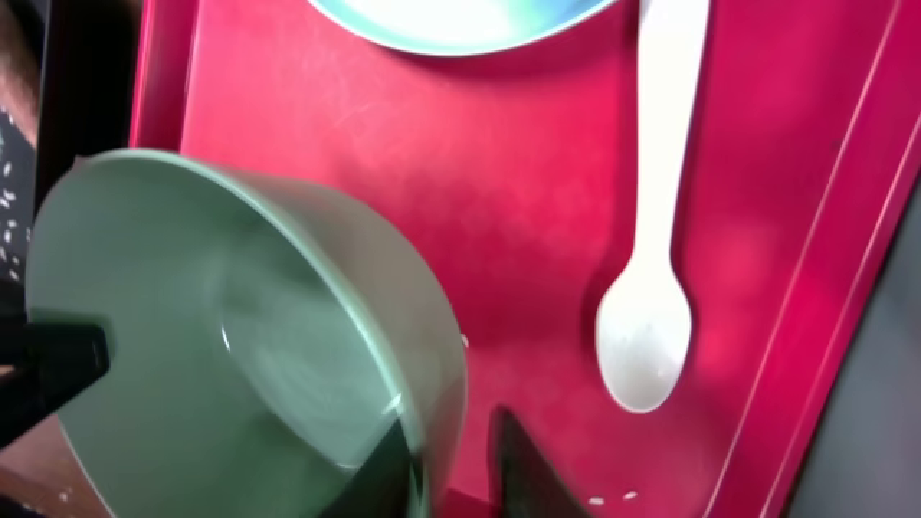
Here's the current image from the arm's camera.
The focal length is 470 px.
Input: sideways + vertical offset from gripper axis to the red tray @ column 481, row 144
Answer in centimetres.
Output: You'd move 0.9 centimetres right and 3.4 centimetres up.
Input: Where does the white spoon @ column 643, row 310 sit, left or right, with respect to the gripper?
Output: The white spoon @ column 643, row 310? right.
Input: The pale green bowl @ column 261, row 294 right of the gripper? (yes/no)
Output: No
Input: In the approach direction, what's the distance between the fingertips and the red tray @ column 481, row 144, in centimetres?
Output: Still 11.9 centimetres.
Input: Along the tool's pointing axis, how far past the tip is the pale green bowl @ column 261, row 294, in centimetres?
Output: I'd say 5.5 centimetres.
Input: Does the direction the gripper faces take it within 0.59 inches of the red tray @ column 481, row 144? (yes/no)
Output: No
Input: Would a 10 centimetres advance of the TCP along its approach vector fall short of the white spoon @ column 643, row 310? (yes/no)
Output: No
